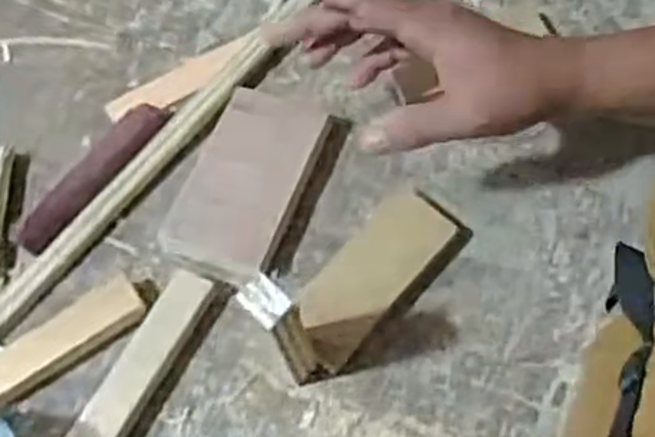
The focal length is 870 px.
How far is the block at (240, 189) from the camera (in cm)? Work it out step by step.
Edge pixels: (294, 97), (211, 279)
Physical size ≈ 11.5 cm
Apparent size = √((294 − 211)² + (279 − 97)²) = 200 px
Depth = focal length × physical size ÷ apparent size = 870 × 11.5 ÷ 200 = 50.0 cm
